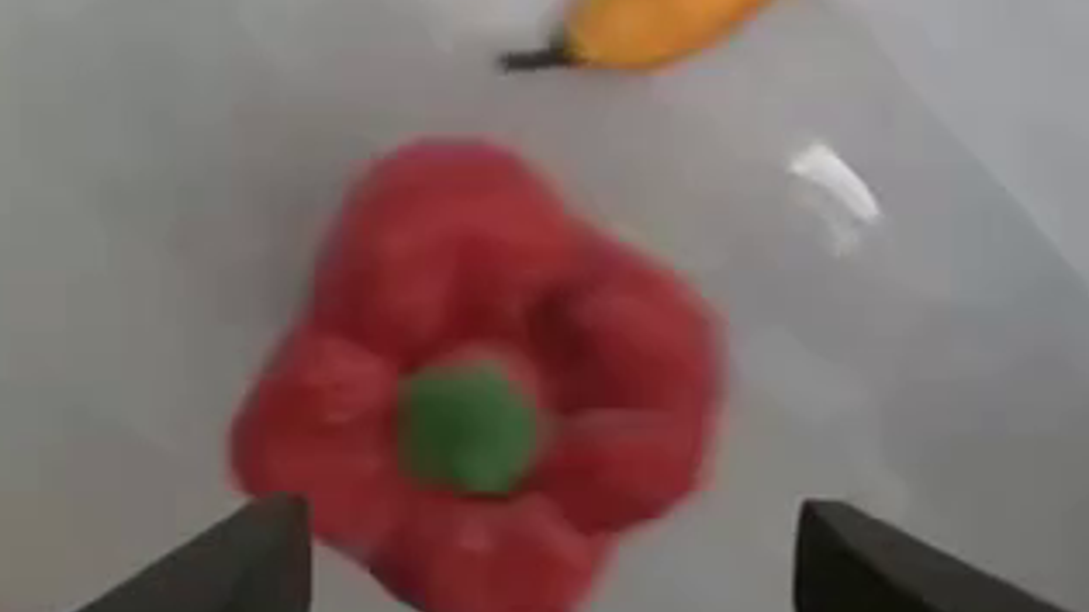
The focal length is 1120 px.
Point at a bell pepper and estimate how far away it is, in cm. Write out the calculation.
Pixel: (478, 392)
Edges: (316, 275), (653, 517)
Size in pixels = sqrt((653 - 316)**2 + (517 - 275)**2) = 415 px
Actual size ~ 5.9 cm
Distance from the camera = focal length * actual size / size in pixels = 1120 * 5.9 / 415 = 15.9 cm
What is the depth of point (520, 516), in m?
0.160
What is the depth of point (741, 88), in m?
0.210
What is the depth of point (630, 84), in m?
0.208
